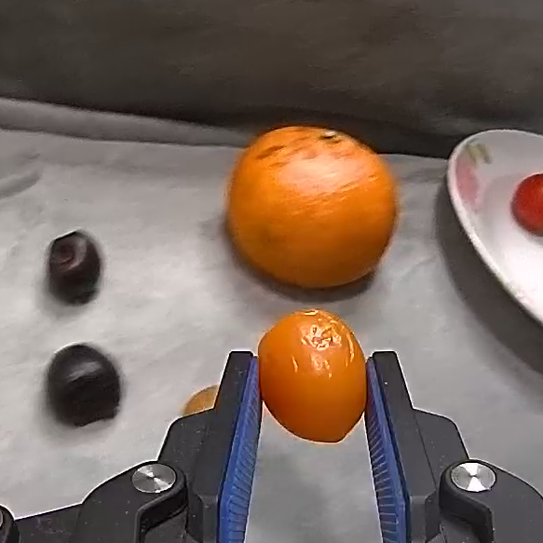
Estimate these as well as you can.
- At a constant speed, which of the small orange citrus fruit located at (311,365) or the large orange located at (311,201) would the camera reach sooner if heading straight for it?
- The small orange citrus fruit
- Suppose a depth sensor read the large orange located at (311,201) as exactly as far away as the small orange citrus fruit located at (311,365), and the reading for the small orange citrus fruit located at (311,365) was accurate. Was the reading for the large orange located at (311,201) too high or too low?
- Too low
